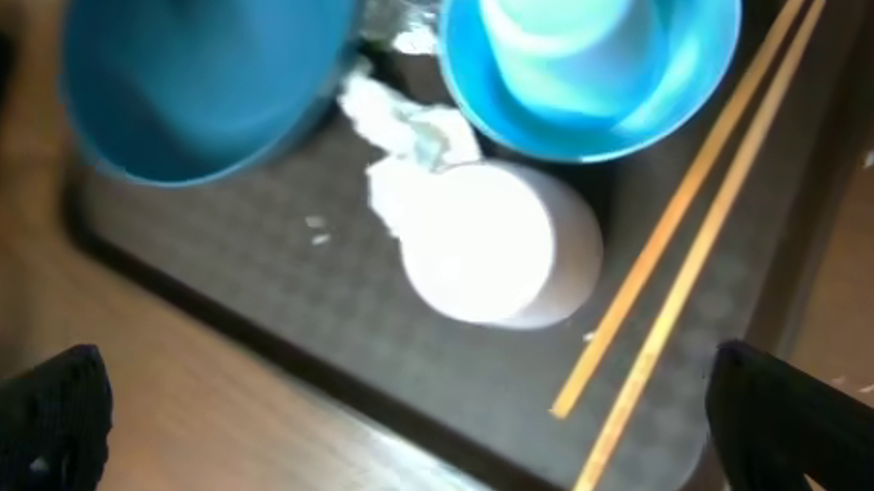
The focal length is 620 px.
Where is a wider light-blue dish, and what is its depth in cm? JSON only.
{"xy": [212, 18], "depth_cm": 38.8}
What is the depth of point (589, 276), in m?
0.264
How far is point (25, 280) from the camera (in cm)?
41.9
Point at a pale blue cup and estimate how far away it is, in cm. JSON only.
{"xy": [566, 4], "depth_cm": 21.4}
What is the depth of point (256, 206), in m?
0.356
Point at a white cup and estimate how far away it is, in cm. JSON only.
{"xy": [503, 255], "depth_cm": 21.5}
